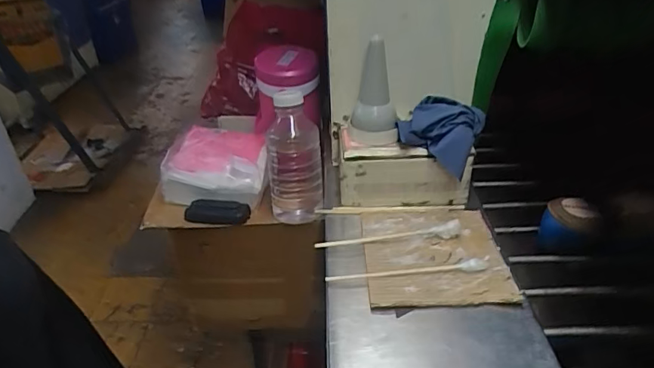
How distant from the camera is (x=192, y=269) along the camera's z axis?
2.956ft

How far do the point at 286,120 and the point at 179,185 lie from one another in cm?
23.3

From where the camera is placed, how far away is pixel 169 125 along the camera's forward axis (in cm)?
281.5

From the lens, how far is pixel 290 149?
0.76 metres

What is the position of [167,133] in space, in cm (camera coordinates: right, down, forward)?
(-92.6, -29.3, 271.8)

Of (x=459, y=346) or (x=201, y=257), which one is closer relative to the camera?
(x=459, y=346)

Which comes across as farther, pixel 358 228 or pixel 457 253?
pixel 358 228

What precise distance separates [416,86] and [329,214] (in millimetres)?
593

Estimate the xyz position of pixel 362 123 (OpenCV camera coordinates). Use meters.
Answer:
(0.057, -0.097, 0.745)

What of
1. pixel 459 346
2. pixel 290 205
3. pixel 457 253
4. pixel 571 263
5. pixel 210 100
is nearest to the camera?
pixel 459 346

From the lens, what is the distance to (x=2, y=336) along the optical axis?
0.17 meters

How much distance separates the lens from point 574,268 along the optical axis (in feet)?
2.19

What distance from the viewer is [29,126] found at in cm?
249.6

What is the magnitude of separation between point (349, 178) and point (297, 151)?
0.12 metres

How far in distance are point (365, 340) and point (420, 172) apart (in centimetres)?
27.2

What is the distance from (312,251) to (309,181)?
0.422 ft

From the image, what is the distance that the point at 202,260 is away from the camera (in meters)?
0.88

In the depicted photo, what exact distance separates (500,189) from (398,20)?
35.2cm

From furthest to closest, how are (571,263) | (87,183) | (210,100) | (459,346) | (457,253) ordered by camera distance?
(87,183)
(210,100)
(571,263)
(457,253)
(459,346)

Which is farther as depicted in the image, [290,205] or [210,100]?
[210,100]

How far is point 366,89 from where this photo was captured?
1.20 m

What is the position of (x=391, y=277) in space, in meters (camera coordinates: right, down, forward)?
(0.079, 0.115, 0.576)

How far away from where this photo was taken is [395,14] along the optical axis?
2.426ft
